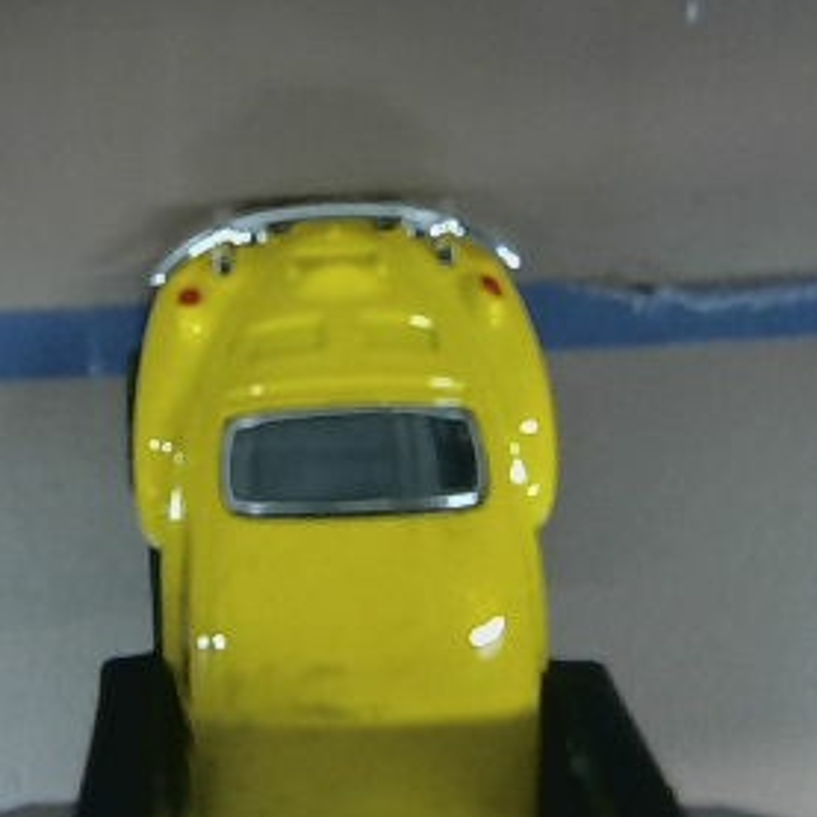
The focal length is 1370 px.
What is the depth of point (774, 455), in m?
0.18
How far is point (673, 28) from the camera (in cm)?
15.4
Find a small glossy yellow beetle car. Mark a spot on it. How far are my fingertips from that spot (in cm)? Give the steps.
Where the fingertips would meet: pixel (350, 743), depth ≈ 16.0 cm
Small glossy yellow beetle car: pixel (343, 426), depth ≈ 14.0 cm
Forward = object depth − fingertip depth = 14.0 − 16.0 = -2.0 cm
Right of the fingertips ≈ -0.2 cm
Down from the fingertips ≈ -4.0 cm
Distance = √(forward² + right² + down²) = √((-2.0)² + (-0.2)² + (-4.0)²) = 4.5 cm
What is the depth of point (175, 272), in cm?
15.6
